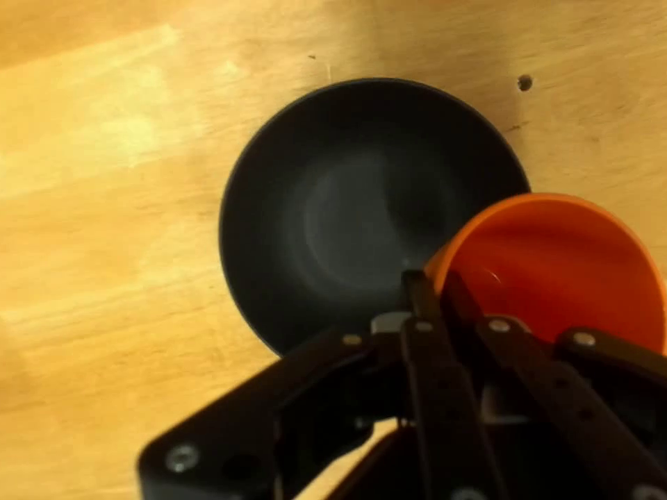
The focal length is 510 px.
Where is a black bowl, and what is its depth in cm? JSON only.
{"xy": [378, 162], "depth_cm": 33.0}
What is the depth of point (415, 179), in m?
0.33
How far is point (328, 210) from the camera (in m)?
0.34
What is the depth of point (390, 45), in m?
0.32
